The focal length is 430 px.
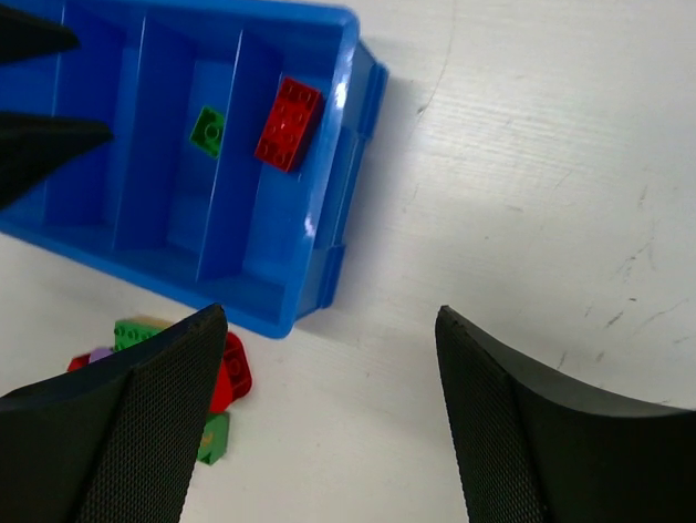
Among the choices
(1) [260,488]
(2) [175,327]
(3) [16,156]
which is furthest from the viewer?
(1) [260,488]

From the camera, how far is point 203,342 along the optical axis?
0.127 m

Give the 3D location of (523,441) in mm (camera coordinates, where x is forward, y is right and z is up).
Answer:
(75, 31, -31)

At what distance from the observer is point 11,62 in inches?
9.93

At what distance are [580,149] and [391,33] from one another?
0.155 m

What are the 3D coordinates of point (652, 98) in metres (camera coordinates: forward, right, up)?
(0.265, 0.187, 0.100)

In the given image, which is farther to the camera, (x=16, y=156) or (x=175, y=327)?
(x=16, y=156)

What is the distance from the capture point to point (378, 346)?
1.114 ft

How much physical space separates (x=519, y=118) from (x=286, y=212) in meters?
0.185

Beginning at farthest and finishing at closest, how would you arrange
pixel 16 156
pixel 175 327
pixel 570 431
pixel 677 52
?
pixel 677 52 > pixel 16 156 > pixel 175 327 > pixel 570 431

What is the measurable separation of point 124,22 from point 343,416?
1.199 ft

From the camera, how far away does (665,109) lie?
0.862 feet

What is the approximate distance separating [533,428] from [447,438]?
0.282m

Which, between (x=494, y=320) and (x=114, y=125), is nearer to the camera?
(x=494, y=320)

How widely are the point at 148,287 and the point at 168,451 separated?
228 mm

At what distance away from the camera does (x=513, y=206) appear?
29.7 centimetres

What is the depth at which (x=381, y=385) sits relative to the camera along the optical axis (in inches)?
13.46

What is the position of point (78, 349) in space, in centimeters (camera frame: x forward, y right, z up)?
(45.3, -28.6, -9.3)

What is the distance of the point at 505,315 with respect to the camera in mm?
305

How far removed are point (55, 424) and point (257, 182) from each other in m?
0.304

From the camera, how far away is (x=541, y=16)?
0.922 ft

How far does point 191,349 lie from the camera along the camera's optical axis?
0.385ft

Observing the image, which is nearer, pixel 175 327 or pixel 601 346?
pixel 175 327
